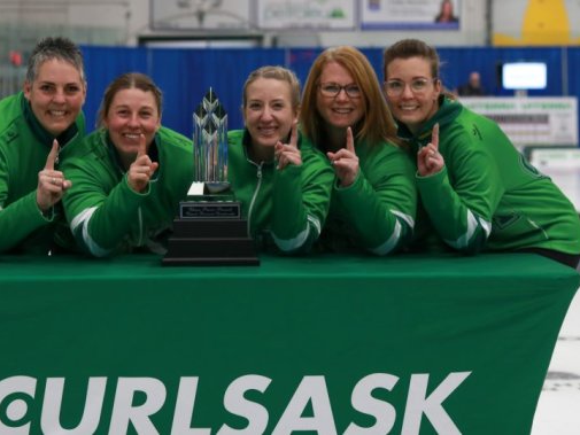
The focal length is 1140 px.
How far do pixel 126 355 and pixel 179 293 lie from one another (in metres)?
0.23

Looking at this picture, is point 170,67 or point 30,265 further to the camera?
point 170,67

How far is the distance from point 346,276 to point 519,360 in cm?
58

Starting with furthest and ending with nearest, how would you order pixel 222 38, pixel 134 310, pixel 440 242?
pixel 222 38 > pixel 440 242 > pixel 134 310

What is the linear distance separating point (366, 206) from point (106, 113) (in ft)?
3.06

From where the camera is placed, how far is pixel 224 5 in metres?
26.8

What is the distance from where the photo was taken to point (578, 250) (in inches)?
153

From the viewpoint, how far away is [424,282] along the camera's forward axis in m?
3.12

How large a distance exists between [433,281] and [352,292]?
0.73 feet

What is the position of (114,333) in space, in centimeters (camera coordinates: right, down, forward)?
(-48, 32, 311)

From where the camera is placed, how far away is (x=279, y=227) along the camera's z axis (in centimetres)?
344

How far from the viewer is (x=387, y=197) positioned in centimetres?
354

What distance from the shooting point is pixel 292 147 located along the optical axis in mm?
3339

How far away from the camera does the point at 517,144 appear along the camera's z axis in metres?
22.0

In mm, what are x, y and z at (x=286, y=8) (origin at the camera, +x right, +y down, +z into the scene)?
(-81, -4862, 26610)

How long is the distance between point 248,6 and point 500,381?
2419 centimetres

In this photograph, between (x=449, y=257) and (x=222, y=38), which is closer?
(x=449, y=257)

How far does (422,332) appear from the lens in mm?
3174

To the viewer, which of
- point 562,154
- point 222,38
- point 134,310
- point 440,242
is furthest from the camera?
point 222,38

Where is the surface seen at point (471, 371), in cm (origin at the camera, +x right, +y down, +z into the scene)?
(51, 43, 323)

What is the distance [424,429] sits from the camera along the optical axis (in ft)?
10.6

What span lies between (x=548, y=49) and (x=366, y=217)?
22.2 m

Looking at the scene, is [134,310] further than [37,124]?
No
